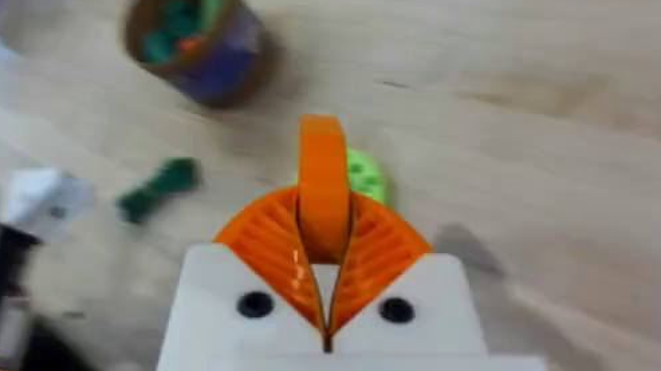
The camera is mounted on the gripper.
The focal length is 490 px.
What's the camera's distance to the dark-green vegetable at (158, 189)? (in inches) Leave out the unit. 20.5
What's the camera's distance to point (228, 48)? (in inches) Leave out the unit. 19.0
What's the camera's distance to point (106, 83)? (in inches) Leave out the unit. 26.0
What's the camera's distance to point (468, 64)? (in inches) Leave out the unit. 17.4
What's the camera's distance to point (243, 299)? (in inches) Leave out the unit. 5.5
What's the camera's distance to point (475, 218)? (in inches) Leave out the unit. 15.2
